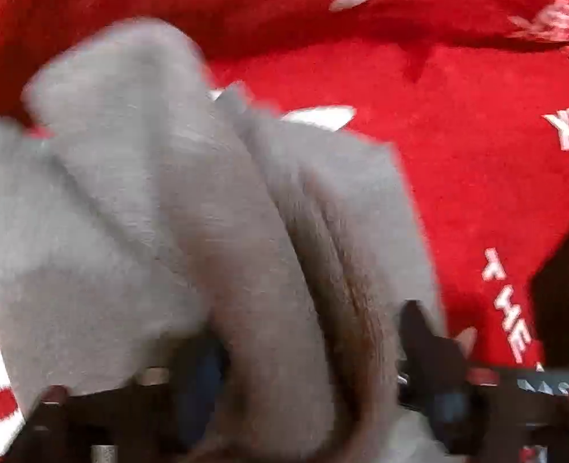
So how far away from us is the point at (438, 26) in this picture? 0.256m
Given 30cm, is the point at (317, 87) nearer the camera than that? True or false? true
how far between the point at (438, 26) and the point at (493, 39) 0.105m
